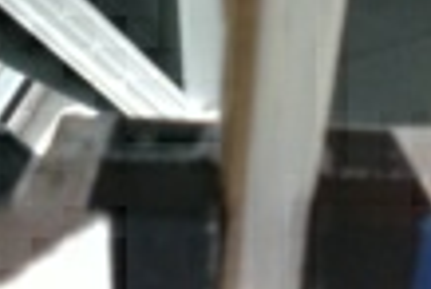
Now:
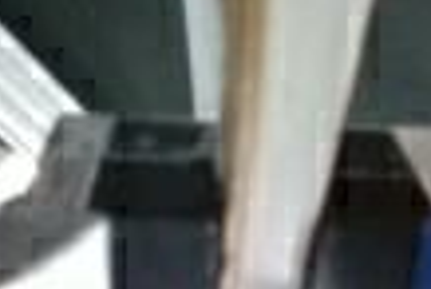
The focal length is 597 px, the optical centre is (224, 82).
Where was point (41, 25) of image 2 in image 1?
out of view
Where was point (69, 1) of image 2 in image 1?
out of view
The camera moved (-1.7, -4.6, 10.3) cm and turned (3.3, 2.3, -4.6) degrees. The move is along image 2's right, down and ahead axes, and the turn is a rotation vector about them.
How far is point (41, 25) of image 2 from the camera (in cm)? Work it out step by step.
Match in image 1: out of view, so can't triangulate
Depth ~ 68.0 cm
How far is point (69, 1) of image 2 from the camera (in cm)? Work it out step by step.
Match in image 1: out of view, so can't triangulate
Depth ~ 64.3 cm
